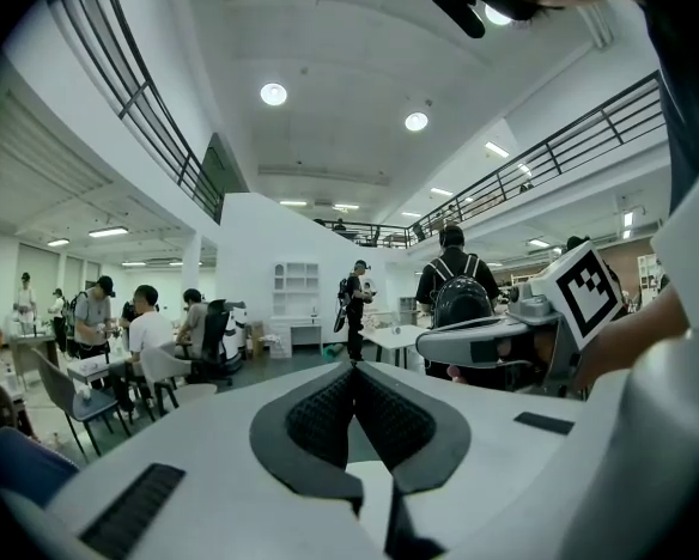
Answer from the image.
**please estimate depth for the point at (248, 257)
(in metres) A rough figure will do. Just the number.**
3.84

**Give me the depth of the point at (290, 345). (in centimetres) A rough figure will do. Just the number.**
354

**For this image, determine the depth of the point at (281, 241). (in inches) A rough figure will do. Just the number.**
161

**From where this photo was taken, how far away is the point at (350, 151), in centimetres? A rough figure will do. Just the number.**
558

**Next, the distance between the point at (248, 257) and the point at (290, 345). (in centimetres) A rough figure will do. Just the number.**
217

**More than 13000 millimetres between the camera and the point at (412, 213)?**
no

